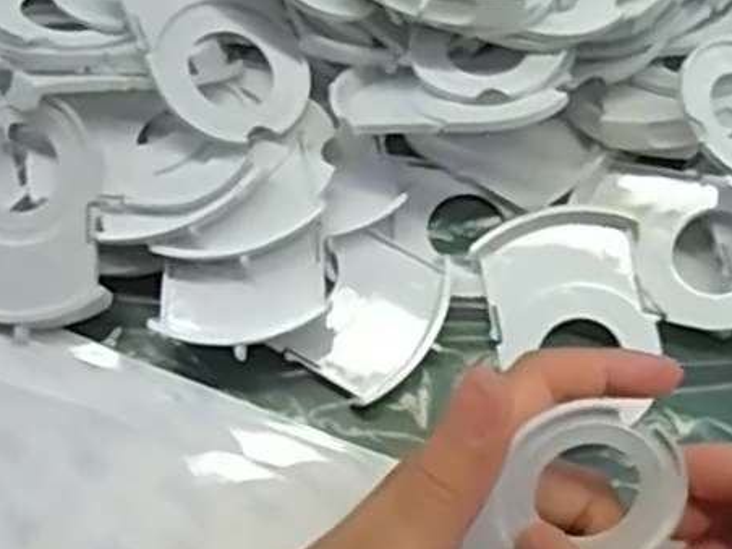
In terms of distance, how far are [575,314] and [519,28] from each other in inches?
3.92

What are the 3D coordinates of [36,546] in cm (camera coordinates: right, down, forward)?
(-10.3, 8.5, 32.5)

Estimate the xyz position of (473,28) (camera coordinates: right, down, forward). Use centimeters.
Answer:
(3.5, -8.1, 32.9)

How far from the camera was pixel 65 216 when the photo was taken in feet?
1.124

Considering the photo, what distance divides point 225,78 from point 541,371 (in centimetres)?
15.5

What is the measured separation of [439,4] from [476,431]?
148 millimetres

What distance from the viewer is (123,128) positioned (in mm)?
356

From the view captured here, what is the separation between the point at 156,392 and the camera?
34.5 centimetres

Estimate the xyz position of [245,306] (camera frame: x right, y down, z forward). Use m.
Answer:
(-0.040, 0.011, 0.338)

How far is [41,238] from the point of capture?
343 millimetres

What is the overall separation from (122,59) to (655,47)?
185 millimetres

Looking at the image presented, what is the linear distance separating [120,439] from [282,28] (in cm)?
15.1

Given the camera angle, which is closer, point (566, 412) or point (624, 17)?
point (566, 412)

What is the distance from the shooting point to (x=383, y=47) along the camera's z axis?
1.187ft

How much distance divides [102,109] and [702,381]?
8.98 inches

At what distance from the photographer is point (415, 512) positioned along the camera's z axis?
24.0 centimetres

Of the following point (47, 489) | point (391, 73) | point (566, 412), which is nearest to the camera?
point (566, 412)

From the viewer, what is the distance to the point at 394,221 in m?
0.370

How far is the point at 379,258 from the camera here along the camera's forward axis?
359mm

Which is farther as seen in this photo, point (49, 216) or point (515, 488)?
point (49, 216)

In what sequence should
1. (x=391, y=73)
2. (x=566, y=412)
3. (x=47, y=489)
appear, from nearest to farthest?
(x=566, y=412)
(x=47, y=489)
(x=391, y=73)

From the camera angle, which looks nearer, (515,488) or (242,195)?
(515,488)

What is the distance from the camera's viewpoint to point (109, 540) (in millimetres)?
326
